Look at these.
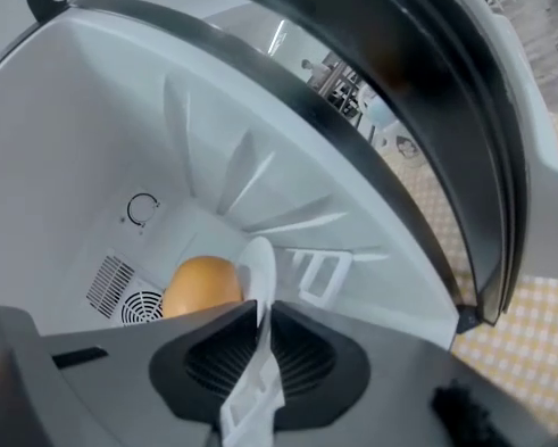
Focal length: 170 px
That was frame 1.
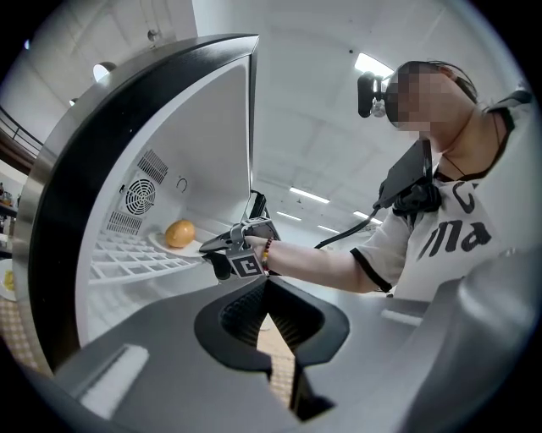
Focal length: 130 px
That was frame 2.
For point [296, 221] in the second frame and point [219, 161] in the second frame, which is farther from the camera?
Looks like point [296, 221] in the second frame.
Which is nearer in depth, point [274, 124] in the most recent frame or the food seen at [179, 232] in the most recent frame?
Closer: the food seen at [179, 232] in the most recent frame
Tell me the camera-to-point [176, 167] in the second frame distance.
Close to 29.9 cm.
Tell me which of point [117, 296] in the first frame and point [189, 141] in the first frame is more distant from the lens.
Point [117, 296] in the first frame, by depth.
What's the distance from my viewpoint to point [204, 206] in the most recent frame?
Around 39.8 cm.
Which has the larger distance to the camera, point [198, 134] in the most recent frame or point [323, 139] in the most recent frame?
Point [323, 139] in the most recent frame, I'd say.
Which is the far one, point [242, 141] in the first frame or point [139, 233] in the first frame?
Farther: point [139, 233] in the first frame
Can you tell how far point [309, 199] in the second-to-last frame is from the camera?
About 8.1 cm.
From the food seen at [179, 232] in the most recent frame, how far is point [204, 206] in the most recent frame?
Around 14.9 cm, point to point.
